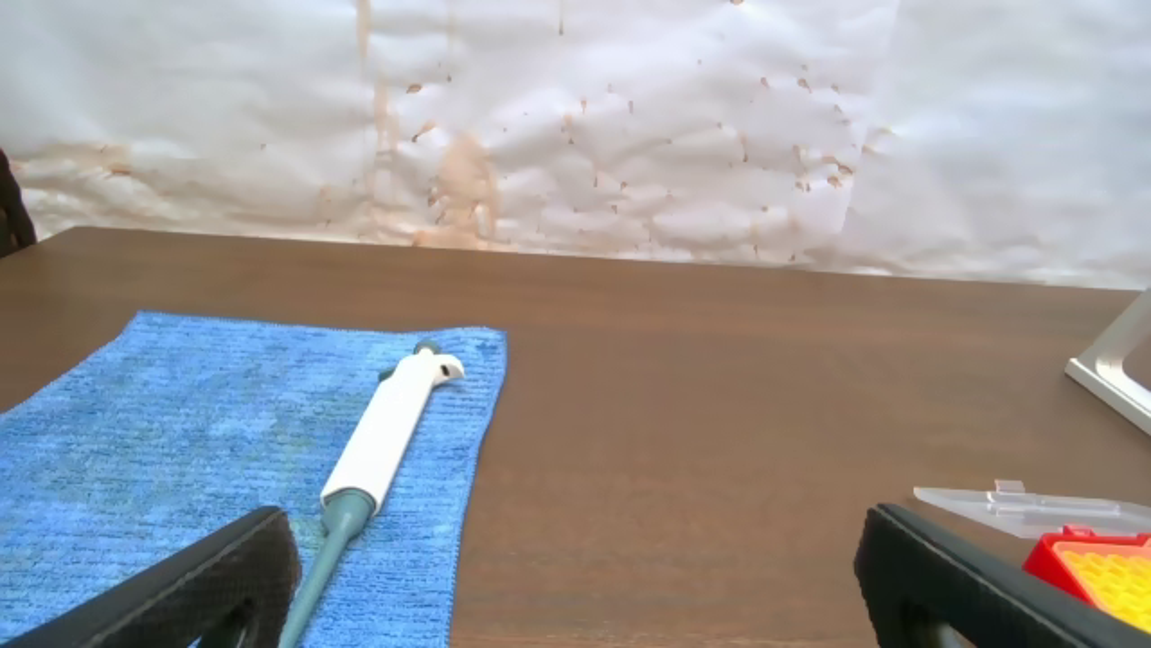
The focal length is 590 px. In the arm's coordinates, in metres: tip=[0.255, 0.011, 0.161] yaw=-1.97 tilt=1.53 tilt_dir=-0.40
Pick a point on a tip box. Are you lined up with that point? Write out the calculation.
Tip box: at (1088, 558)
Going straight down, the gripper lands: below the image
Error right in the image ≈ 0.215 m
Error up in the image ≈ 0.107 m
Image right, in the arm's axes = (cos(yaw), sin(yaw)) = (cos(-1.97), sin(-1.97)) = (-0.389, -0.921)
Image up, in the arm's axes = (-sin(yaw), cos(yaw)) = (0.921, -0.389)
Move = error right × image right + error up × image up = 0.215 × (-0.389, -0.921) + 0.107 × (0.921, -0.389) = (0.015, -0.240) m
Goal = tip + move = (0.255, 0.011) + (0.015, -0.240) = (0.270, -0.229) m
Length of the move = √(0.015² + (-0.240)²) = 0.240 m
Lined up (within 0.02 m)? 0.240 ≥ 0.02, so no
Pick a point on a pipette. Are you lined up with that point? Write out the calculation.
Pipette: at (374, 470)
Going straight down, the gripper lands: below the image
Error right in the image ≈ -0.102 m
Error up in the image ≈ 0.160 m
Image right, in the arm's axes = (cos(yaw), sin(yaw)) = (cos(-1.97), sin(-1.97)) = (-0.389, -0.921)
Image up, in the arm's axes = (-sin(yaw), cos(yaw)) = (0.921, -0.389)
Move = error right × image right + error up × image up = -0.102 × (-0.389, -0.921) + 0.160 × (0.921, -0.389) = (0.187, 0.032) m
Goal = tip + move = (0.255, 0.011) + (0.187, 0.032) = (0.442, 0.043) m
Length of the move = √(0.187² + 0.032²) = 0.190 m
Lined up (within 0.02 m)? 0.190 ≥ 0.02, so no
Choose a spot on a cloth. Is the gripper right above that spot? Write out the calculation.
Cloth: at (164, 452)
Going straight down, the gripper lands: below the image
Error right in the image ≈ -0.232 m
Error up in the image ≈ 0.175 m
Image right, in the arm's axes = (cos(yaw), sin(yaw)) = (cos(-1.97), sin(-1.97)) = (-0.389, -0.921)
Image up, in the arm's axes = (-sin(yaw), cos(yaw)) = (0.921, -0.389)
Move = error right × image right + error up × image up = -0.232 × (-0.389, -0.921) + 0.175 × (0.921, -0.389) = (0.251, 0.146) m
Goal = tip + move = (0.255, 0.011) + (0.251, 0.146) = (0.506, 0.157) m
Length of the move = √(0.251² + 0.146²) = 0.290 m
Lined up (within 0.02 m)? 0.290 ≥ 0.02, so no
